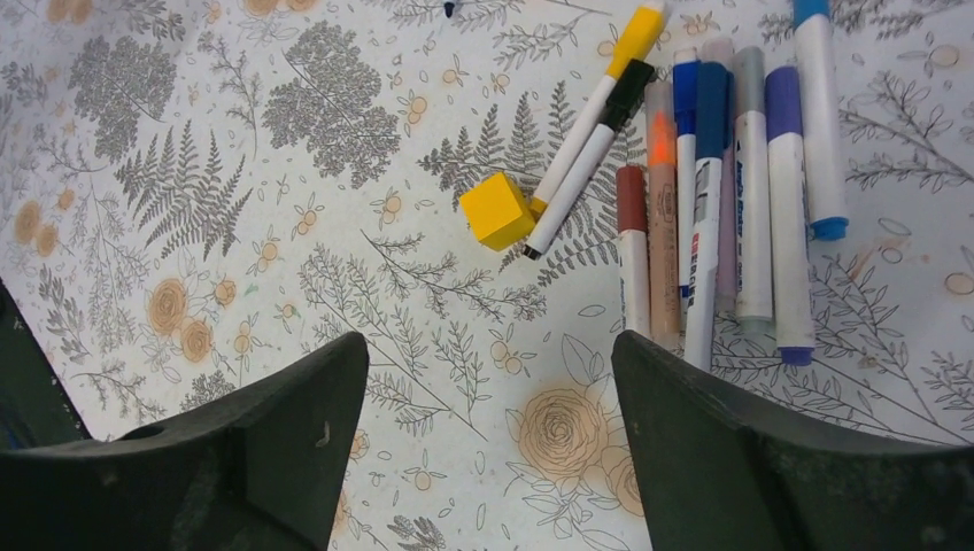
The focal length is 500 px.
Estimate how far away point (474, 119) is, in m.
0.271
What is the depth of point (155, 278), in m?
0.356
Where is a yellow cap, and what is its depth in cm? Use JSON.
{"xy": [643, 29], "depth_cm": 23.0}
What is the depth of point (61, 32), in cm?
46.5
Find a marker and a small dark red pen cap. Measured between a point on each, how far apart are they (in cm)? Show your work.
Marker: at (624, 102), depth ≈ 23.0 cm
Small dark red pen cap: at (631, 184), depth ≈ 22.3 cm
Offset across the image ≈ 3.9 cm
Depth offset = 23.0 - 22.3 = 0.7 cm
Straight-line distance = sqrt(offset across the image^2 + depth offset^2) = sqrt(3.9^2 + 0.7^2) = 4.0 cm
